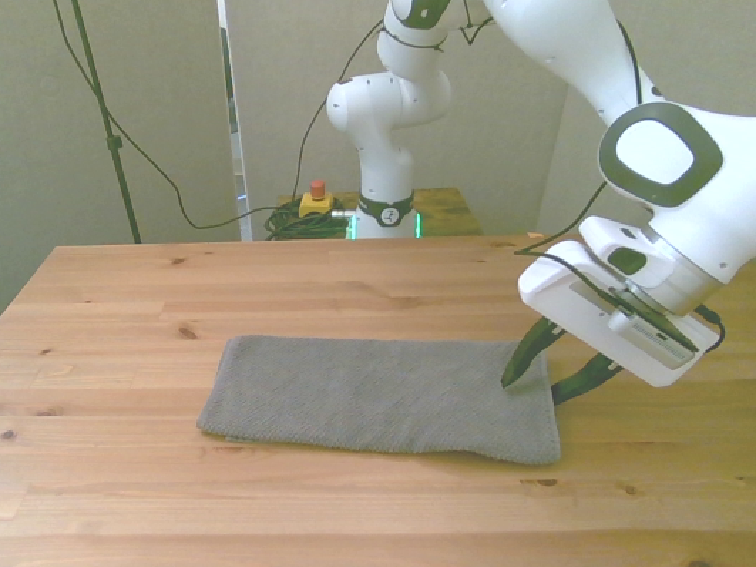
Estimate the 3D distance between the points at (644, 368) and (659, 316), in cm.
7.0
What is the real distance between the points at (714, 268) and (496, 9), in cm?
37.9
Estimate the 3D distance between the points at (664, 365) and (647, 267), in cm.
13.3
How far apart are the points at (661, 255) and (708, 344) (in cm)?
12.8
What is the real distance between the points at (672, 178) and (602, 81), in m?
0.214
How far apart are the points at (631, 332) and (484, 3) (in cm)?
47.5
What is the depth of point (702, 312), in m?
0.552
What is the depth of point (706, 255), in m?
0.489
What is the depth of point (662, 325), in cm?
55.1
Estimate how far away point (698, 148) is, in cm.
48.4
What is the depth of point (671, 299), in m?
0.509
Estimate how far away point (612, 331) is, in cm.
56.1
